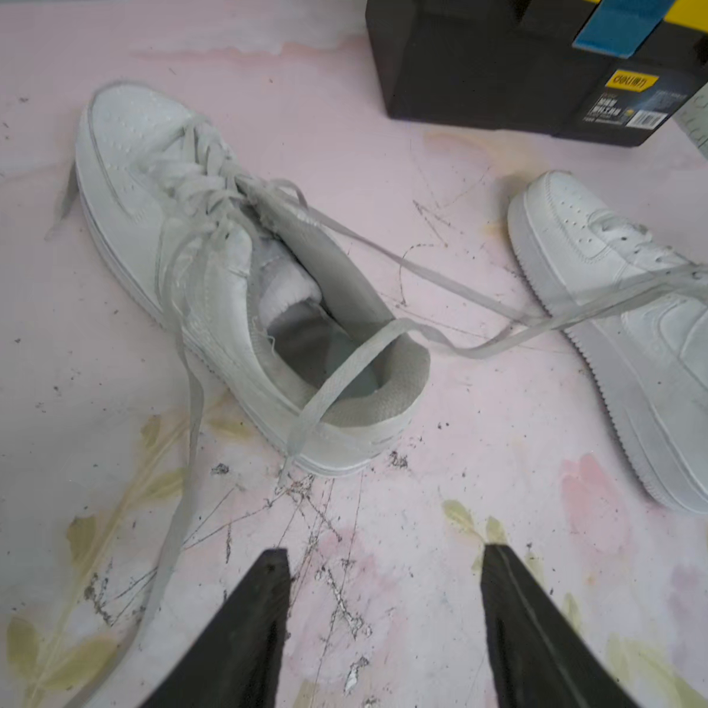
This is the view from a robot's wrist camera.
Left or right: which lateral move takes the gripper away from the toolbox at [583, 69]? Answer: left
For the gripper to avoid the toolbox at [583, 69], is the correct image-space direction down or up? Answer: down
